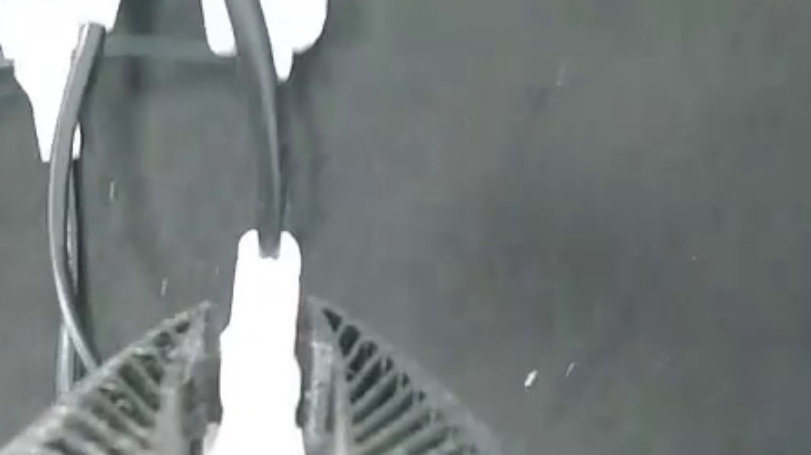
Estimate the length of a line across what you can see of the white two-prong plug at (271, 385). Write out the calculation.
Actual size ≈ 1.2 cm
Endpoints: (219, 385), (301, 385)
Apparent size = 301 - 219 = 82 px
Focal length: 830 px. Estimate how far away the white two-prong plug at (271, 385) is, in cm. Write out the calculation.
Depth = focal length × actual size / apparent size = 830 × 1.2 / 82 = 12.1 cm
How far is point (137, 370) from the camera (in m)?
0.11
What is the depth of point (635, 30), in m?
0.22
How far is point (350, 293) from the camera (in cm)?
22.5
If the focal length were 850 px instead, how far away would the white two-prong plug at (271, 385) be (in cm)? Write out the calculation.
Depth = focal length × actual size / apparent size = 850 × 1.2 / 82 = 12.4 cm
